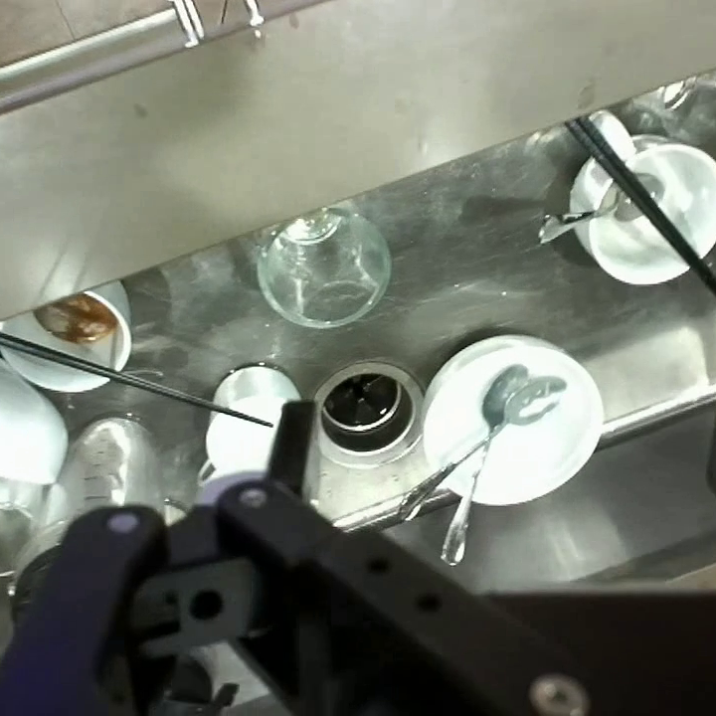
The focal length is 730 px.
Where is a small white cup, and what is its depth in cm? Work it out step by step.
Pixel: (257, 389)
Opposite edges: (219, 474), (269, 368)
Size in pixels = √((269 - 219)² + (474 - 368)²) = 117 px
Actual size ≈ 10.2 cm
Depth = focal length × actual size / size in pixels = 730 × 10.2 / 117 = 63.6 cm
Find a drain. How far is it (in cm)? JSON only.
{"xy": [367, 396], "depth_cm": 70.3}
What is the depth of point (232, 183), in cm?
37.3
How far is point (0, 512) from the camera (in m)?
0.60
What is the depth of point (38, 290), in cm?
38.8
